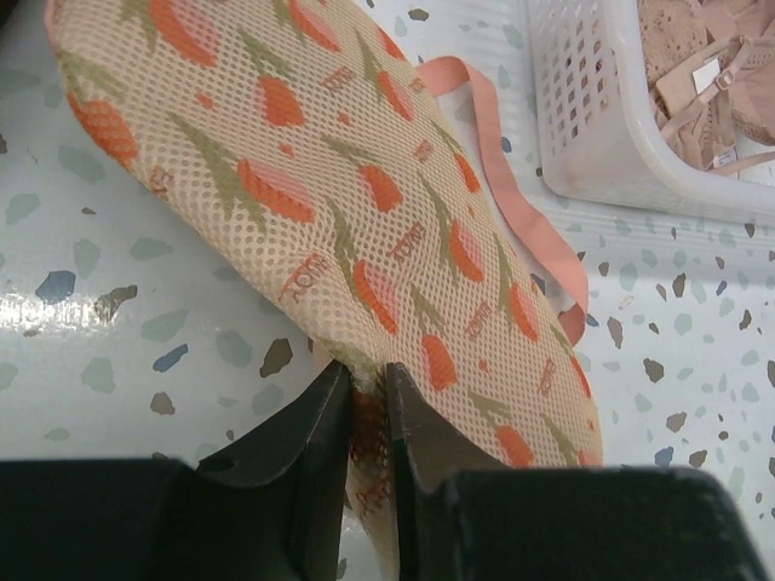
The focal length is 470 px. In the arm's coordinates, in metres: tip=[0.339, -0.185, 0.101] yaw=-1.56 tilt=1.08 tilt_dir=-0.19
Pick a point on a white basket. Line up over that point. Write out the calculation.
White basket: at (607, 154)
Going straight down, the gripper lands at: (369, 372)
Error right in the image ≈ 0.123 m
Error up in the image ≈ 0.107 m
Image right, in the arm's axes = (cos(yaw), sin(yaw)) = (cos(-1.56), sin(-1.56)) = (0.011, -1.000)
Image up, in the arm's axes = (-sin(yaw), cos(yaw)) = (1.000, 0.011)
Move = error right × image right + error up × image up = 0.123 × (0.011, -1.000) + 0.107 × (1.000, 0.011) = (0.108, -0.122) m
Goal = tip + move = (0.339, -0.185) + (0.108, -0.122) = (0.447, -0.307) m
Length of the move = √(0.108² + (-0.122)²) = 0.163 m
Lined up before moving (within 0.02 m)? 0.163 ≥ 0.02, so no
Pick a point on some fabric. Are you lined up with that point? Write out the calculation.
Fabric: at (283, 126)
Going straight down, the gripper lands at: (369, 372)
Error right in the image ≈ -0.028 m
Error up in the image ≈ 0.088 m
Image right, in the arm's axes = (cos(yaw), sin(yaw)) = (cos(-1.56), sin(-1.56)) = (0.011, -1.000)
Image up, in the arm's axes = (-sin(yaw), cos(yaw)) = (1.000, 0.011)
Move = error right × image right + error up × image up = -0.028 × (0.011, -1.000) + 0.088 × (1.000, 0.011) = (0.088, 0.029) m
Goal = tip + move = (0.339, -0.185) + (0.088, 0.029) = (0.427, -0.156) m
Length of the move = √(0.088² + 0.029²) = 0.093 m
Lined up (within 0.02 m)? 0.093 ≥ 0.02, so no
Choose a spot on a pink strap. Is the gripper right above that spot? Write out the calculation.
Pink strap: at (445, 73)
Going straight down, the gripper lands at: (369, 372)
Error right in the image ≈ 0.072 m
Error up in the image ≈ 0.183 m
Image right, in the arm's axes = (cos(yaw), sin(yaw)) = (cos(-1.56), sin(-1.56)) = (0.011, -1.000)
Image up, in the arm's axes = (-sin(yaw), cos(yaw)) = (1.000, 0.011)
Move = error right × image right + error up × image up = 0.072 × (0.011, -1.000) + 0.183 × (1.000, 0.011) = (0.184, -0.070) m
Goal = tip + move = (0.339, -0.185) + (0.184, -0.070) = (0.523, -0.255) m
Length of the move = √(0.184² + (-0.070)²) = 0.197 m
Lined up (within 0.02 m)? 0.197 ≥ 0.02, so no
